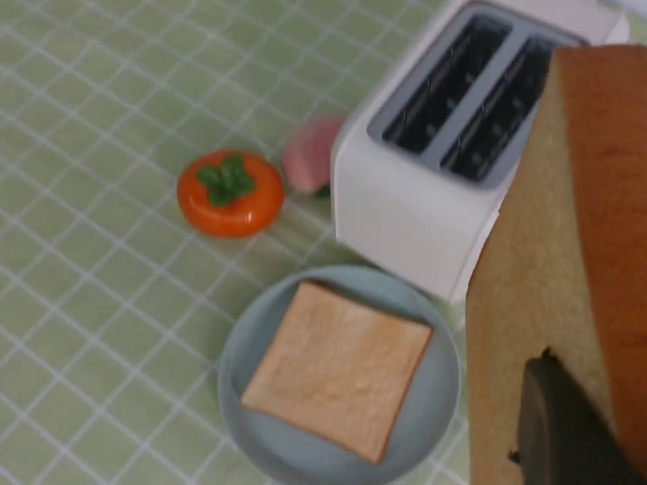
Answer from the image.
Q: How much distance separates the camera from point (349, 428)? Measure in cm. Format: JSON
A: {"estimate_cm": 44.2}
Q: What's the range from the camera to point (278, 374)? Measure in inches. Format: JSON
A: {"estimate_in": 18.3}
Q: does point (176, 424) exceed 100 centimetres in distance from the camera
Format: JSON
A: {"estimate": false}
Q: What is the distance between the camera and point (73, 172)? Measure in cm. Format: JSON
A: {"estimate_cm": 61.0}
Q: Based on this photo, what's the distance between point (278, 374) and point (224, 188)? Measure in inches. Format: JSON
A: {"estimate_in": 6.3}
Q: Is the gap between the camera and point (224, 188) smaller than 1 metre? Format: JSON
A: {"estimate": true}
